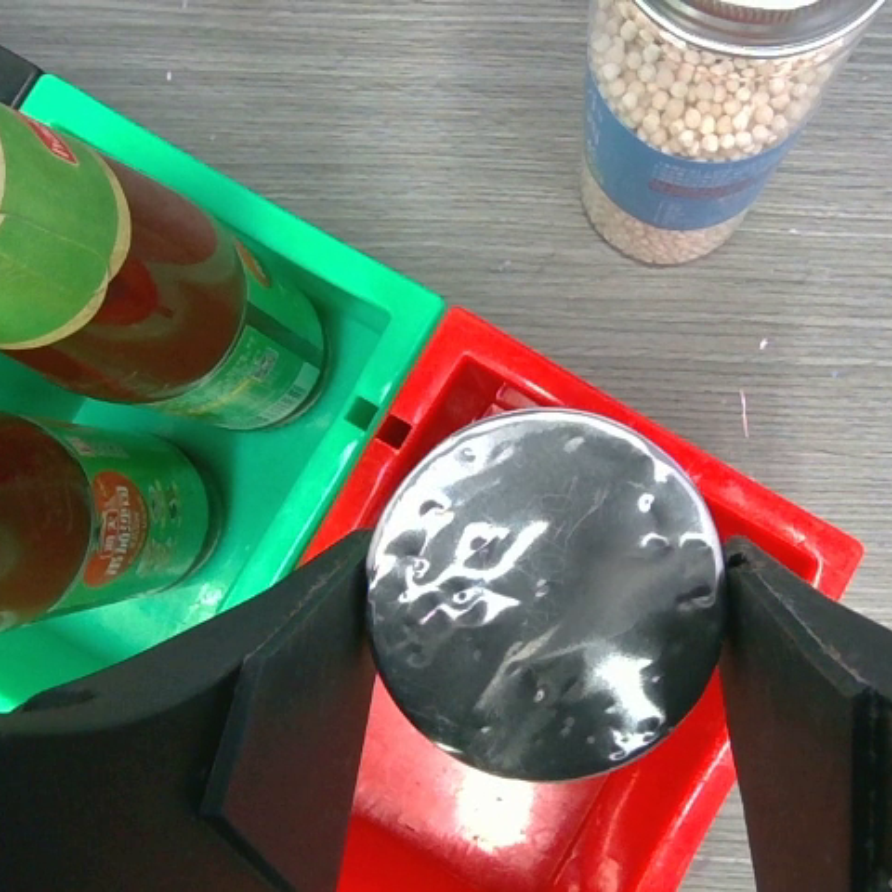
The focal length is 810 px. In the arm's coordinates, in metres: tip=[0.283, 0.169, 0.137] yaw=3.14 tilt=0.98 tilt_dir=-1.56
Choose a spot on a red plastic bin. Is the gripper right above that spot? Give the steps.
Red plastic bin: pixel (458, 827)
Spot straight below the gripper: (544, 553)
Gap right in the picture ≈ -0.034 m
Gap up in the picture ≈ -0.093 m
Picture right, in the arm's axes = (cos(yaw), sin(yaw)) = (cos(3.14), sin(3.14)) = (-1.000, 0.002)
Picture up, in the arm's axes = (-sin(yaw), cos(yaw)) = (-0.002, -1.000)
Move = gap right · picture right + gap up · picture up = -0.034 · (-1.000, 0.002) + (-0.093) · (-0.002, -1.000) = (0.034, 0.093) m
Goal = tip + move = (0.283, 0.169) + (0.034, 0.093) = (0.317, 0.262) m
Length of the move = √(0.034² + 0.093²) = 0.099 m
Lined up (within 0.02 m)? 0.099 ≥ 0.02, so no
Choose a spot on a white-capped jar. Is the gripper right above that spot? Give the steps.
White-capped jar: pixel (710, 69)
Spot straight below the gripper: (544, 553)
Gap right in the picture ≈ 0.032 m
Gap up in the picture ≈ 0.091 m
Picture right, in the arm's axes = (cos(yaw), sin(yaw)) = (cos(3.14), sin(3.14)) = (-1.000, 0.002)
Picture up, in the arm's axes = (-sin(yaw), cos(yaw)) = (-0.002, -1.000)
Move = gap right · picture right + gap up · picture up = 0.032 · (-1.000, 0.002) + 0.091 · (-0.002, -1.000) = (-0.032, -0.091) m
Goal = tip + move = (0.283, 0.169) + (-0.032, -0.091) = (0.251, 0.078) m
Length of the move = √((-0.032)² + (-0.091)²) = 0.096 m
Lined up (within 0.02 m)? 0.096 ≥ 0.02, so no
